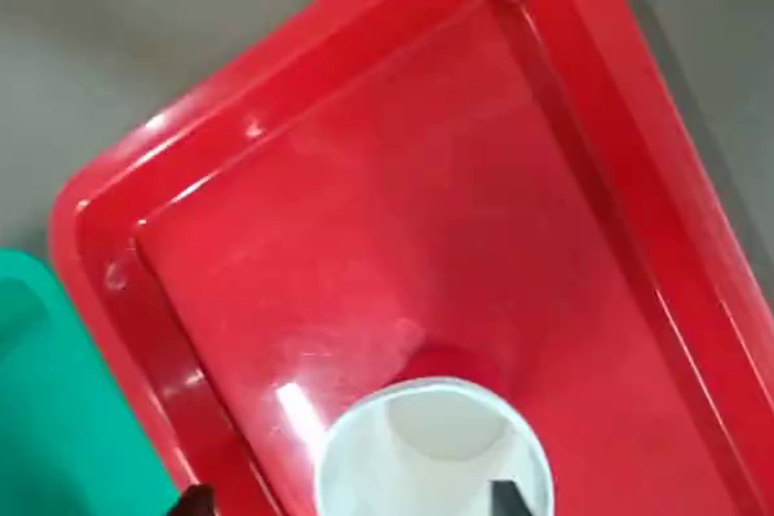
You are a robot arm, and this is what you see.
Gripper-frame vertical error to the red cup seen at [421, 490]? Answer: 0.024 m down.
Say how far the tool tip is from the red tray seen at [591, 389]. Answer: 0.126 m.
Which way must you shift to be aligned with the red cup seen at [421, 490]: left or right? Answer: Right.
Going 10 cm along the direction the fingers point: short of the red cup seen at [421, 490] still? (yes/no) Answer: No.
